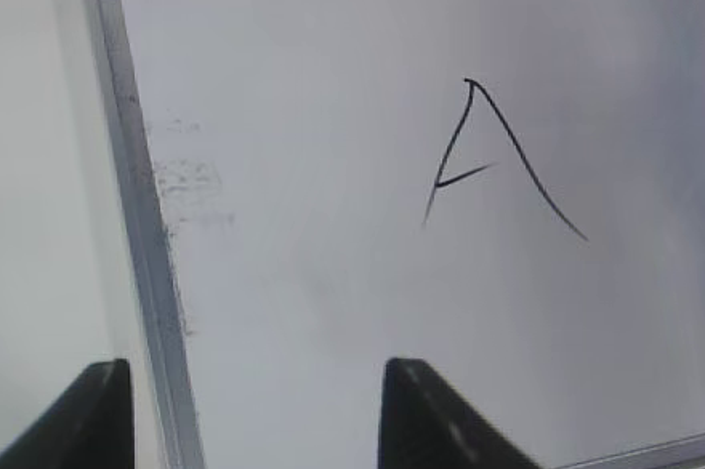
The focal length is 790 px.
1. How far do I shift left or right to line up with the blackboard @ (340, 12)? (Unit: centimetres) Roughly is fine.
right by 4 centimetres
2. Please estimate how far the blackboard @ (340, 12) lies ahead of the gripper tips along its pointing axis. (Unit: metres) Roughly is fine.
0.30 metres
